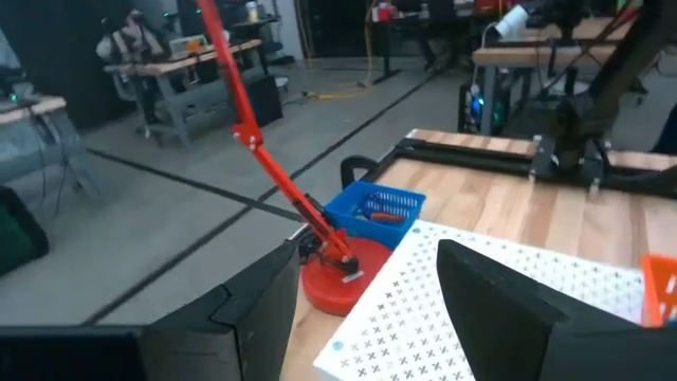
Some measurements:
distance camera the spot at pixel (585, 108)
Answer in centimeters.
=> It's about 60 centimeters away.
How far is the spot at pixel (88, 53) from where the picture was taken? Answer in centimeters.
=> I'd estimate 404 centimeters.
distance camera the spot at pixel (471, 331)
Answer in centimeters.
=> Around 9 centimeters.
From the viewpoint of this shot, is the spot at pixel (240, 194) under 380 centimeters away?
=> yes
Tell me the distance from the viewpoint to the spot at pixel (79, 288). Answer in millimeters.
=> Estimated at 1946 millimeters.
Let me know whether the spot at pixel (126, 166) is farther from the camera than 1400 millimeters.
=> yes
